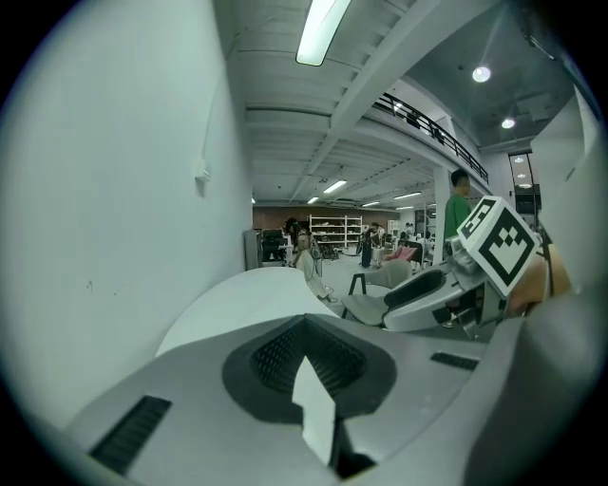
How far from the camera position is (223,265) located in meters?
0.940

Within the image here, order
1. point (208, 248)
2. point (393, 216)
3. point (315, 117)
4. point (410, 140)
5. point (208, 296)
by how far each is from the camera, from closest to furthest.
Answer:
point (208, 296)
point (208, 248)
point (315, 117)
point (410, 140)
point (393, 216)

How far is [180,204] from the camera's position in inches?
17.70

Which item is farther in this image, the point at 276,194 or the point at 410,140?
the point at 276,194

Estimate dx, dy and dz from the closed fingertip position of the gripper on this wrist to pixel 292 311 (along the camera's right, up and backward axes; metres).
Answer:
(-0.047, -0.201, -0.391)

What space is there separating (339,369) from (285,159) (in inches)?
137.43

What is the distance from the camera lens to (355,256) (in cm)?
494.4

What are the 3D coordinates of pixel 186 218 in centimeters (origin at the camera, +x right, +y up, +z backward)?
(-48.1, 10.2, -49.7)

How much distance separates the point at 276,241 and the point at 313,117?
3159mm

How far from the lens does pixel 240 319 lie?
1.430 ft

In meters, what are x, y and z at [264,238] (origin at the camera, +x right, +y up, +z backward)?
(-1.090, 0.131, -4.040)

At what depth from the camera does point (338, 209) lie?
5074 mm

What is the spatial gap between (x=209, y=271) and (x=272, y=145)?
8.453 ft

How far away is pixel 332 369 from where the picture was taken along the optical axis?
6.8 cm

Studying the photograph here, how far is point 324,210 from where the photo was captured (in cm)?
505.8

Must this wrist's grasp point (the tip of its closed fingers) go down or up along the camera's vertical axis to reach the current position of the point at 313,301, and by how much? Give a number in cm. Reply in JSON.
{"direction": "down", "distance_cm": 19.4}

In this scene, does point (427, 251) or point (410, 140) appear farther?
point (427, 251)

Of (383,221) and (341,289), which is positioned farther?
(383,221)

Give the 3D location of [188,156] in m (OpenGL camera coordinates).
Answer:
(-0.479, 0.368, -0.454)

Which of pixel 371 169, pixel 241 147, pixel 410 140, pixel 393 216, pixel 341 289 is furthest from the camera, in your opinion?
pixel 393 216

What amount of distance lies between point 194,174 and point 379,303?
5.077ft

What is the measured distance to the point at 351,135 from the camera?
170.2 centimetres

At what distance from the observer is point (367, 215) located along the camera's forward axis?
503.7 cm

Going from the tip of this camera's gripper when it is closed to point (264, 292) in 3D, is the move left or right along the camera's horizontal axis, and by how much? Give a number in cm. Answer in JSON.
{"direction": "left", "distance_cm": 19.0}

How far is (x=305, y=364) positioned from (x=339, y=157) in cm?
349.3

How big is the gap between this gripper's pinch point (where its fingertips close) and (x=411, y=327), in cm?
11.0

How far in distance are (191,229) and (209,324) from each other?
0.402 metres
